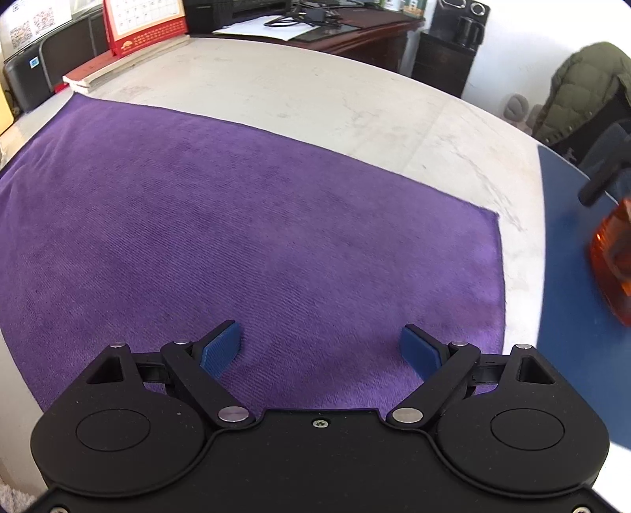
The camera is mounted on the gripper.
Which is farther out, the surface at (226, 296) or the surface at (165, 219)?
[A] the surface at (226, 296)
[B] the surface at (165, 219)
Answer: [B]
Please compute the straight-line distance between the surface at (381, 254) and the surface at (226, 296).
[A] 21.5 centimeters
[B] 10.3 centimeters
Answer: [B]
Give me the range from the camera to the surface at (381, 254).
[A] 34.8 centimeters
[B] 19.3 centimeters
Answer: [B]
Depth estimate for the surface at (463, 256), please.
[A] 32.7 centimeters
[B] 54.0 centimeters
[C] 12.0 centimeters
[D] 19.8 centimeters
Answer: [D]
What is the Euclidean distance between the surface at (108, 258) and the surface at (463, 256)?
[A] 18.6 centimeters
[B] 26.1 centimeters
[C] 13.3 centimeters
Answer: [B]
